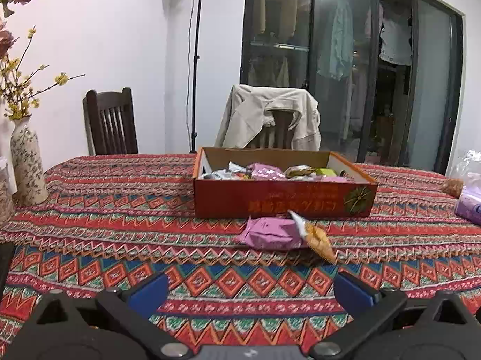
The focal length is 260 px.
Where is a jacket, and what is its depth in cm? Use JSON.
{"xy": [268, 121], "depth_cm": 137.0}
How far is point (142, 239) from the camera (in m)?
0.36
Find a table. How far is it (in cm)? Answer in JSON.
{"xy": [114, 222], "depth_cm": 38.5}
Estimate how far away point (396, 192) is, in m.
0.61
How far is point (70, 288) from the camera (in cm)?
24.6
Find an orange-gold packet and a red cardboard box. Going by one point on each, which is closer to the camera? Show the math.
Orange-gold packet: pixel (315, 237), depth ~ 32.9 cm
Red cardboard box: pixel (282, 197), depth ~ 41.8 cm
Depths: 32.9 < 41.8
Answer: orange-gold packet
